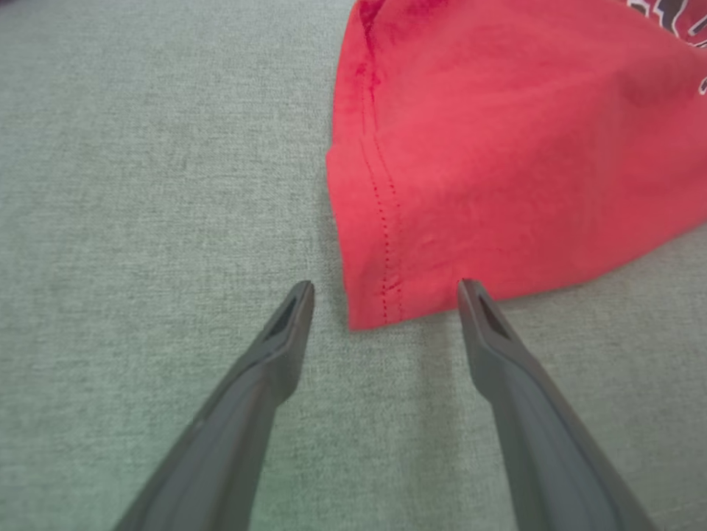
**Question:** Next: point (57, 106) or point (90, 316), which is closer to the camera?
**Answer:** Point (90, 316)

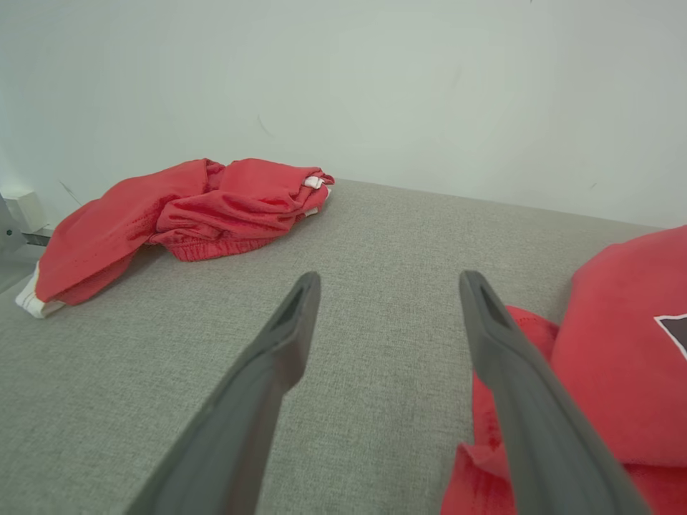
**Question:** Next: point (501, 44) or point (406, 278), which is closer to the camera?
**Answer:** Point (406, 278)

